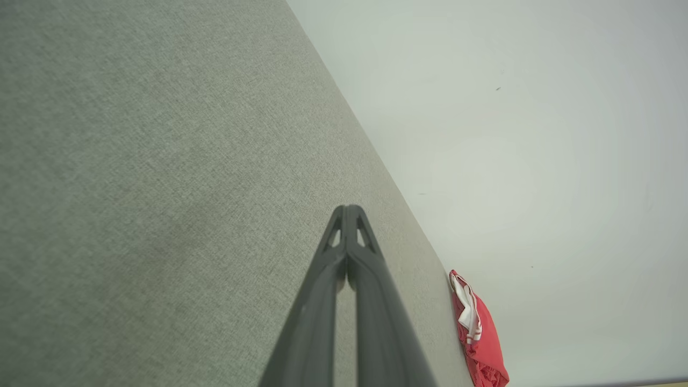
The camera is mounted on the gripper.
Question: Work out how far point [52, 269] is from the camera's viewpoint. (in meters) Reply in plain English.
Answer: Approximately 0.091m.

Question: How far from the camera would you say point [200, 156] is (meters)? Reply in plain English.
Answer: 0.145m from the camera.

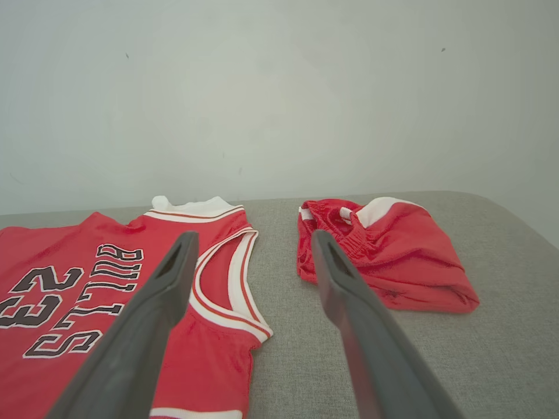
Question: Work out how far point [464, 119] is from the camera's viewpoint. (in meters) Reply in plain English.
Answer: Approximately 0.543m.

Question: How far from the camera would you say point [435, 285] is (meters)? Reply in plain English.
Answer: 0.265m from the camera.

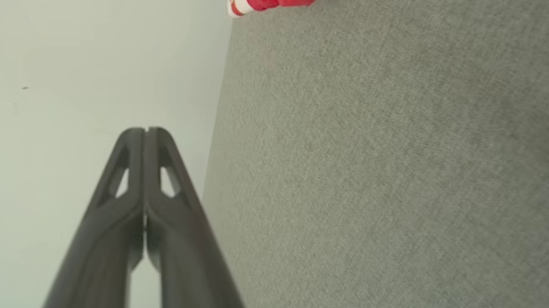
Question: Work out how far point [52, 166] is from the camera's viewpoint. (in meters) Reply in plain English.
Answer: Approximately 0.594m.

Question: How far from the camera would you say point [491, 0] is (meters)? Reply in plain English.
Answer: 0.150m from the camera.

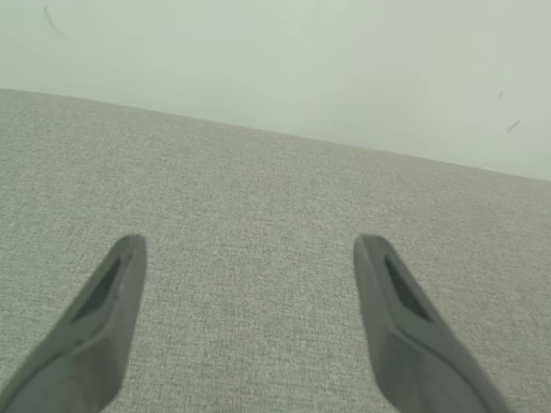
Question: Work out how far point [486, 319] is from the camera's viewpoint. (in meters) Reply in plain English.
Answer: Approximately 0.292m.

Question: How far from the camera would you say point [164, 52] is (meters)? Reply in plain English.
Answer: 0.587m from the camera.

